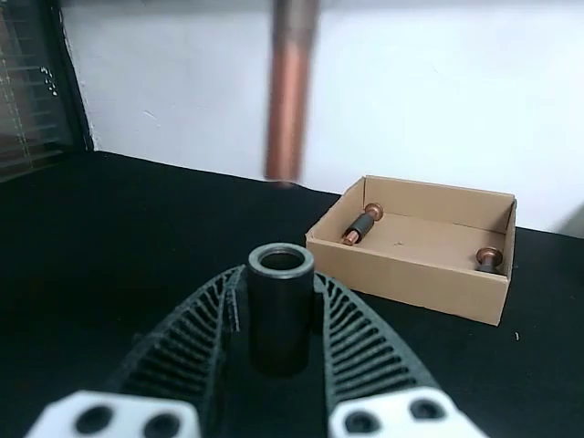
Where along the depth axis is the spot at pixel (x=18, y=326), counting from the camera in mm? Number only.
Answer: 245
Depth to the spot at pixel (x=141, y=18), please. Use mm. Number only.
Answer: 409
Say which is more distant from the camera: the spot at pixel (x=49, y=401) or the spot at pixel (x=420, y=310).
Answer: spot at pixel (x=420, y=310)
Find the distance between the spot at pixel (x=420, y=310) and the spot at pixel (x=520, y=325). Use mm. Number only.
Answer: 53
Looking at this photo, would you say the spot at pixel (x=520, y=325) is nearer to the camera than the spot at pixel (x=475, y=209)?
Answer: Yep
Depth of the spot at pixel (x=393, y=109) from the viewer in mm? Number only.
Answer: 338
